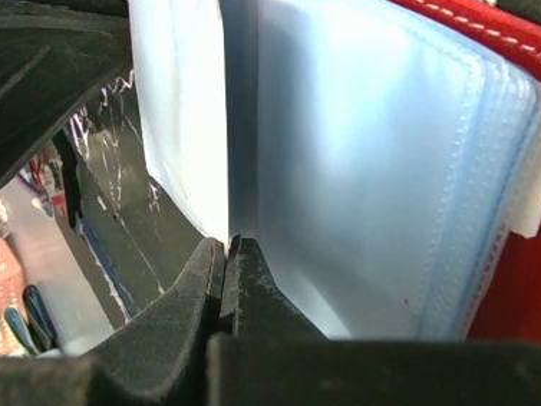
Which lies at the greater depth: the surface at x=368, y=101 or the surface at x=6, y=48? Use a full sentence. As for the surface at x=368, y=101 and the surface at x=6, y=48, the farther away is the surface at x=6, y=48.
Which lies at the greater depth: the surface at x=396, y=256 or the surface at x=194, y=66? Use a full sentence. As for the surface at x=396, y=256 and the surface at x=194, y=66, the farther away is the surface at x=194, y=66.
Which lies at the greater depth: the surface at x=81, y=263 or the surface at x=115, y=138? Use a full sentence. As for the surface at x=81, y=263 and the surface at x=115, y=138, the farther away is the surface at x=81, y=263.
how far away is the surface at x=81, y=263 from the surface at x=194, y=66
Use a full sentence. The real-world distance between the surface at x=194, y=66 and the surface at x=81, y=263 is approximately 12 inches.
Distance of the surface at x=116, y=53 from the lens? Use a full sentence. Seen from the camera, the surface at x=116, y=53 lies at a depth of 8 inches.
